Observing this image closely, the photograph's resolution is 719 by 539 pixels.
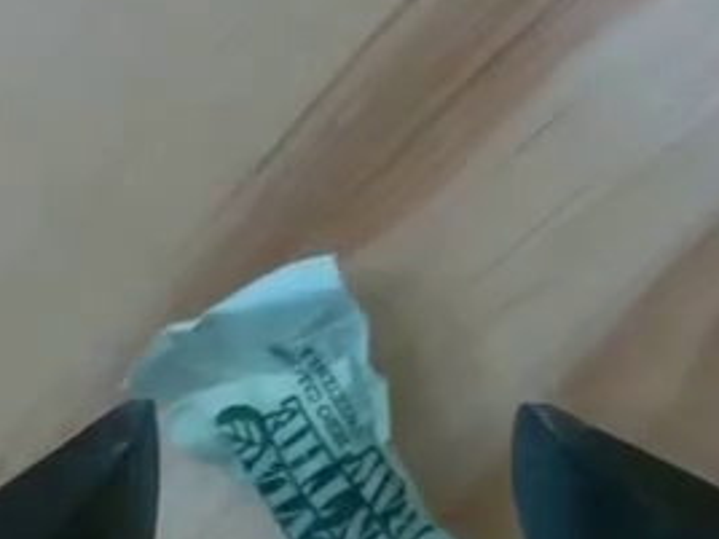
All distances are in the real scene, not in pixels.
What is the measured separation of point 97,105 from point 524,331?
0.203 feet

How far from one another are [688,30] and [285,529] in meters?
0.08

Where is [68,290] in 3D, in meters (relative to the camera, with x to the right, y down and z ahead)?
(-0.040, 0.003, 0.117)

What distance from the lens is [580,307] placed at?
11.2cm

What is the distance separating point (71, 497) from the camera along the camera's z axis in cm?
7.5

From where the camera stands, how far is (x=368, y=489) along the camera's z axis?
0.379 ft

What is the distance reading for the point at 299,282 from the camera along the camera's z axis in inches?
4.35

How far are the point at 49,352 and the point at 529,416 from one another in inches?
2.59

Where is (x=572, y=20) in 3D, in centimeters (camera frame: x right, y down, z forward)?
(2.4, -2.9, 10.3)

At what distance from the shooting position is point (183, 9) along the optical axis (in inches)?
4.17

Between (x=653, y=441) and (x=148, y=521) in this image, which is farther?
(x=653, y=441)

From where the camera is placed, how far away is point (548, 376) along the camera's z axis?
0.11 meters

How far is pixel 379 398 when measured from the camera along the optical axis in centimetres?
11.4

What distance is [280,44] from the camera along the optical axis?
4.18 inches

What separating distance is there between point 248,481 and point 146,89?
0.175 ft

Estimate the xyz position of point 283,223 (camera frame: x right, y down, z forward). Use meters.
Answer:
(-0.010, -0.006, 0.112)

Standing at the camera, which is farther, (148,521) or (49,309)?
(49,309)

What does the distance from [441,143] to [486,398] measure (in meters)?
0.03

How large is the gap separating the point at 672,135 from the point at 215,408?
66 mm

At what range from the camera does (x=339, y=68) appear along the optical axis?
106 mm
